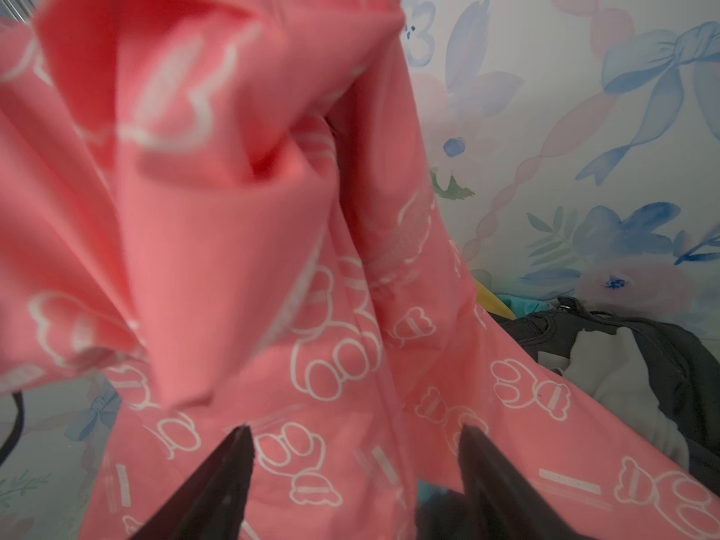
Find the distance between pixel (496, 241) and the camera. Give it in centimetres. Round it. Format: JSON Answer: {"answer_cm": 52}
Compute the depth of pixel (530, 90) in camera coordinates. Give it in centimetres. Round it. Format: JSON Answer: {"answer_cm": 38}
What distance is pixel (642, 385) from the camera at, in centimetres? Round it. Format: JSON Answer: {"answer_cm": 31}
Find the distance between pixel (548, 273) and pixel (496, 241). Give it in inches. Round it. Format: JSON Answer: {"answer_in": 4}
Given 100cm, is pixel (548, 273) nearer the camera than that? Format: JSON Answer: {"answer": true}
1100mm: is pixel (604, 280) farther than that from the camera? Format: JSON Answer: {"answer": false}
